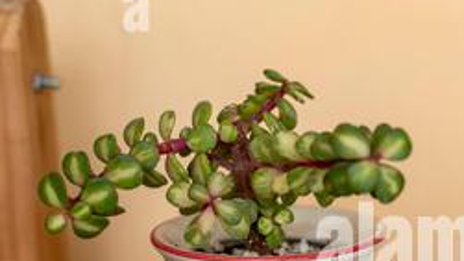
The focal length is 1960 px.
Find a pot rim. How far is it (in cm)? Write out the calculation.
Location: (259, 258)
Edges: (154, 247), (379, 243)
Apparent size = sqrt((379 - 154)^2 + (247 - 243)^2) = 225 px
True size: about 7.9 cm
Distance = focal length * true size / apparent size = 1960 * 7.9 / 225 = 68.8 cm
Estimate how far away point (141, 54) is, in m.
0.802
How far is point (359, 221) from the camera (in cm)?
71.0
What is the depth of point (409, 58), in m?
0.800
